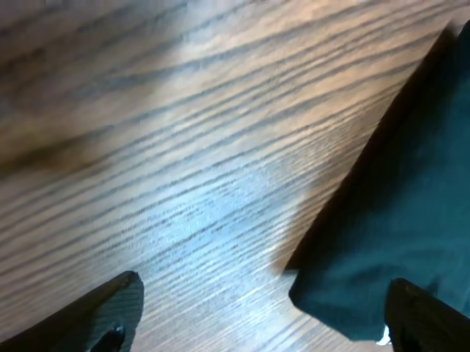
**Question:** Should the jaws be shifted right to match up with the fabric at (x=457, y=198)? Yes or no?
**Answer:** Yes

**Question:** How much further along its pointing direction must the tool tip go to reach the level of the fabric at (x=457, y=198)? Measure in mm. Number only.
**Answer:** 67

